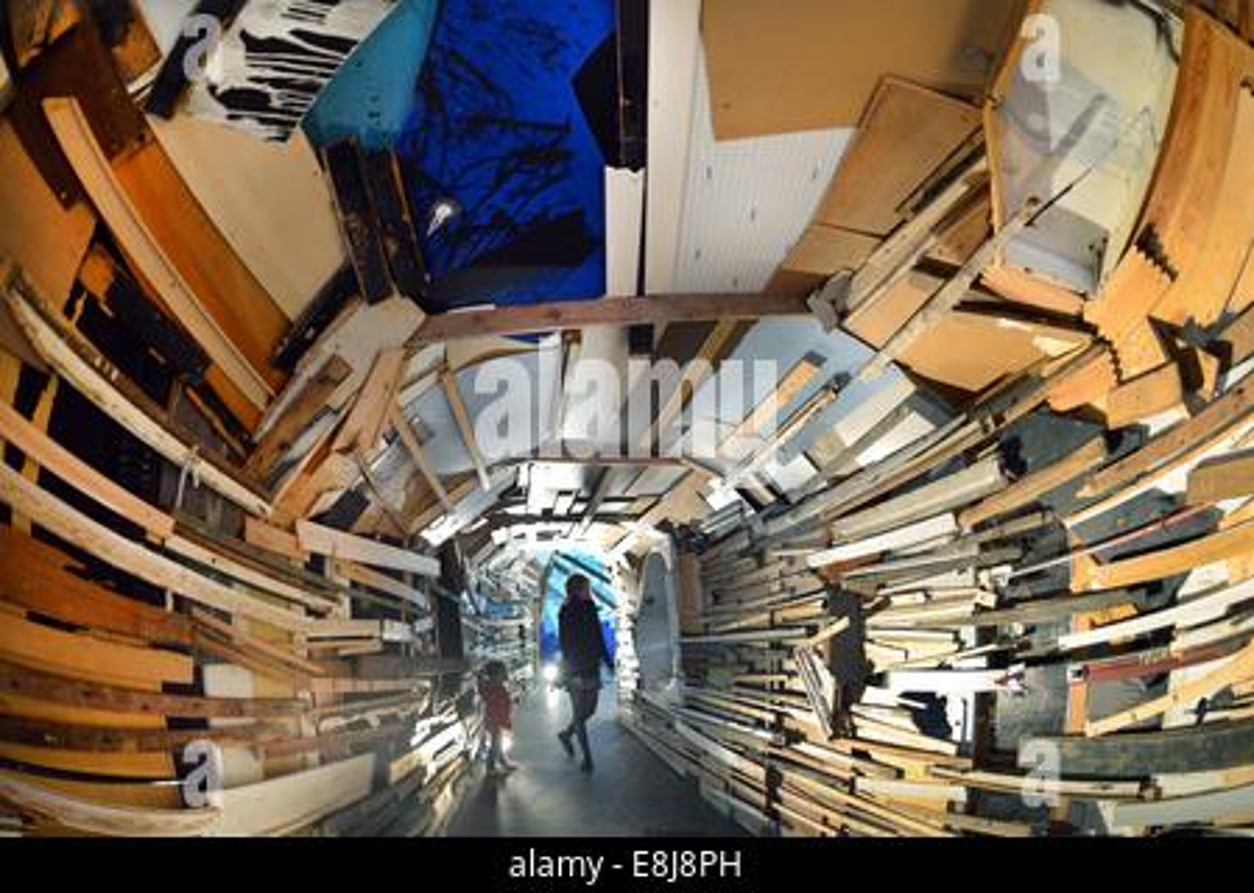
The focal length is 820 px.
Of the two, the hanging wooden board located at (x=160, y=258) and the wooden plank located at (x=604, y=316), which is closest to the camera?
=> The hanging wooden board
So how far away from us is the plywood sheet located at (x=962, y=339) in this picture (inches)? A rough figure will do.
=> Approx. 136in
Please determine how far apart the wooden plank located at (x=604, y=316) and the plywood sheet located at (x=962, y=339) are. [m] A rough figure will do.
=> Approx. 1.55m
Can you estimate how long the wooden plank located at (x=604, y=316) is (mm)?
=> Approx. 1758mm
